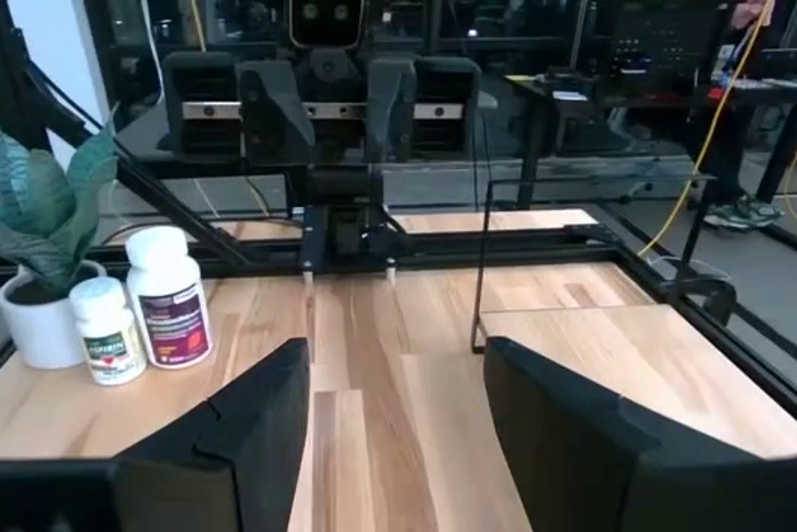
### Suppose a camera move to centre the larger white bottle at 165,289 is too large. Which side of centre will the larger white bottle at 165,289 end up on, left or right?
Right

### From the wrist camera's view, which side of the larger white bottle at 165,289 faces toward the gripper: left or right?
Right

